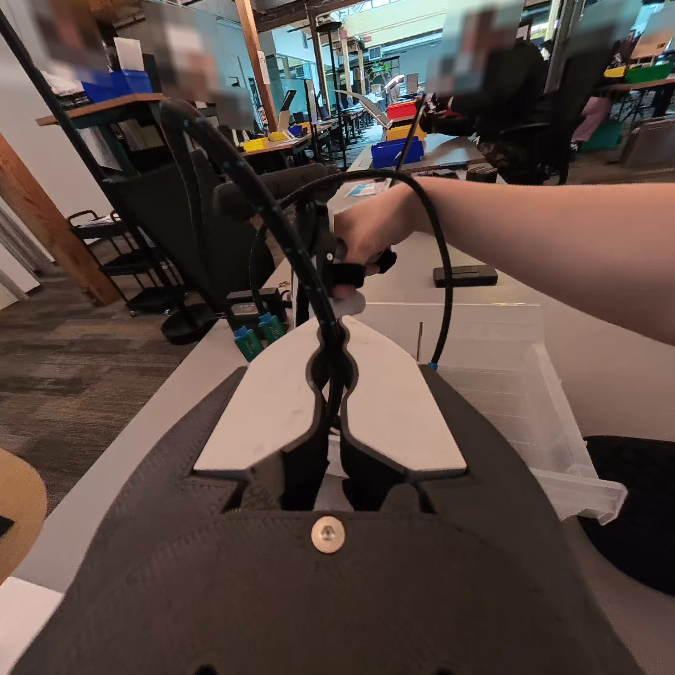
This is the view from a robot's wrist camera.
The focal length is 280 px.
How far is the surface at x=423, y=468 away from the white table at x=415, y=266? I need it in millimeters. ~711 millimeters
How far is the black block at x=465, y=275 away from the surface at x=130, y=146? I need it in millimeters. ~3043 millimeters
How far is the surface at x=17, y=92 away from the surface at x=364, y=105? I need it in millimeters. ~4430 millimeters
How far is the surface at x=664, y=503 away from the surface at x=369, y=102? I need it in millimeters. ~2224 millimeters
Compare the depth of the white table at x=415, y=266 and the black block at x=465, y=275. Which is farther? The white table
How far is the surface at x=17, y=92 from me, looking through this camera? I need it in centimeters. ~329.5 centimeters
